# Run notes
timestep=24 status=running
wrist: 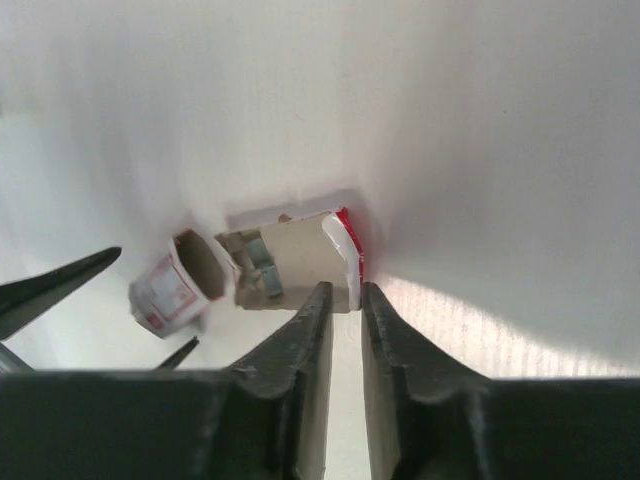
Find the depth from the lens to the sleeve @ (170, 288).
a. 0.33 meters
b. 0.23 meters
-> b.
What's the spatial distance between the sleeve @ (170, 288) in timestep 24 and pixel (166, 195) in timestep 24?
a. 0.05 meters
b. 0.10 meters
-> a.
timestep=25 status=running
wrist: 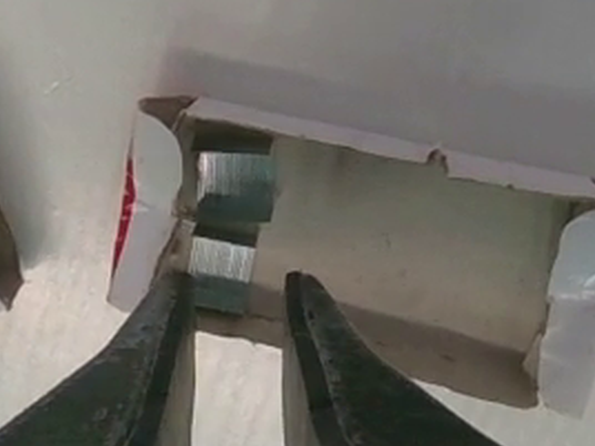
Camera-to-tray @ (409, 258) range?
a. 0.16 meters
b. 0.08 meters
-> a.
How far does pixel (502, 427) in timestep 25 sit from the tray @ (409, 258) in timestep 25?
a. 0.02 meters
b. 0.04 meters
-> b.
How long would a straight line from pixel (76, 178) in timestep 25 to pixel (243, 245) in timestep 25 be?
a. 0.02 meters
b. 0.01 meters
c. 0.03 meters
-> c.
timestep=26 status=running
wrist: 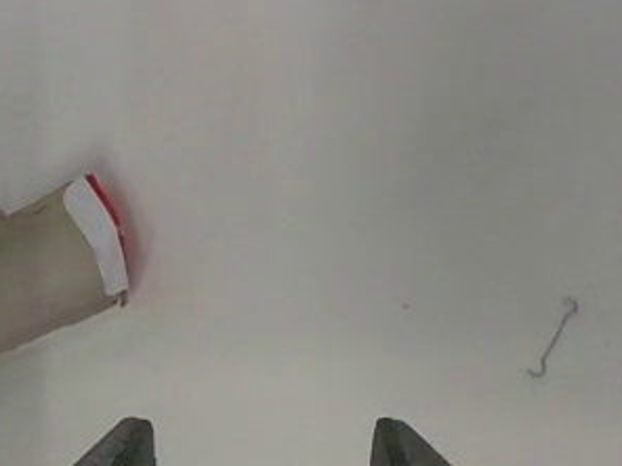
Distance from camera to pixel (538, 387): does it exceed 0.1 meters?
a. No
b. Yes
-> b.
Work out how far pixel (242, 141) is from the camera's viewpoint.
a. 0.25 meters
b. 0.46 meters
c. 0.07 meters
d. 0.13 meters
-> a.
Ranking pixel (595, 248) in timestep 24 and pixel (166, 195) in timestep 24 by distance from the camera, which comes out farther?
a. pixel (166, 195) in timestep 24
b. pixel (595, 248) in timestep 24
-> a.
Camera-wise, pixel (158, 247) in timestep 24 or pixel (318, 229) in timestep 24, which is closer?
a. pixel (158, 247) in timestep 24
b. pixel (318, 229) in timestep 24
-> b.
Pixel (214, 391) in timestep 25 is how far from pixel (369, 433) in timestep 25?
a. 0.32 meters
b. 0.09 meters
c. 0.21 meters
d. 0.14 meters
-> b.
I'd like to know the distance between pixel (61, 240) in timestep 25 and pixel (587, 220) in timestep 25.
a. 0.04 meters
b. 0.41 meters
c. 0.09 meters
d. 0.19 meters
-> c.
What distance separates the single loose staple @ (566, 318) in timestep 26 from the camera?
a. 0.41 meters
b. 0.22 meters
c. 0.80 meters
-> b.
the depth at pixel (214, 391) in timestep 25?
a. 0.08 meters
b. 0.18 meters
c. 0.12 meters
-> b.
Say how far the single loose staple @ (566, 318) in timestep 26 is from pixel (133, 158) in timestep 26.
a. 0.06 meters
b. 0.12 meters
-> b.
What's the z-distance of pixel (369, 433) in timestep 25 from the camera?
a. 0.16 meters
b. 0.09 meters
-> b.
